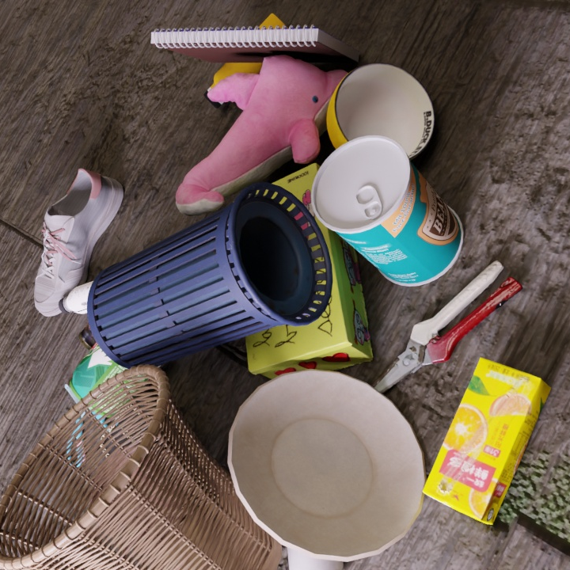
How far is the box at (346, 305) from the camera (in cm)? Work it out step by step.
Opposite edges: (299, 169), (331, 370)
Physical span ~ 22.8 cm
Apparent span = sqrt((331 - 299)**2 + (370 - 169)**2) = 204 px
Focal length ~ 730 px
Distance = focal length * physical span / apparent span = 730 * 22.8 / 204 = 81.6 cm
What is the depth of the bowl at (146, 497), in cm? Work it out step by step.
Opposite edges: (155, 443), (155, 550)
Physical span ~ 12.4 cm
Apparent span = 550 - 443 = 107 px
Distance = focal length * physical span / apparent span = 730 * 12.4 / 107 = 84.6 cm
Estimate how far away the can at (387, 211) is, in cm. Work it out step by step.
Opposite edges: (330, 154), (447, 271)
Physical span ~ 16.6 cm
Apparent span = sqrt((447 - 330)**2 + (271 - 154)**2) = 165 px
Distance = focal length * physical span / apparent span = 730 * 16.6 / 165 = 73.4 cm
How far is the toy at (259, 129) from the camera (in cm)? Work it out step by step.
Opposite edges: (266, 57), (218, 208)
Physical span ~ 19.1 cm
Apparent span = sqrt((266 - 218)**2 + (208 - 57)**2) = 158 px
Distance = focal length * physical span / apparent span = 730 * 19.1 / 158 = 88.2 cm
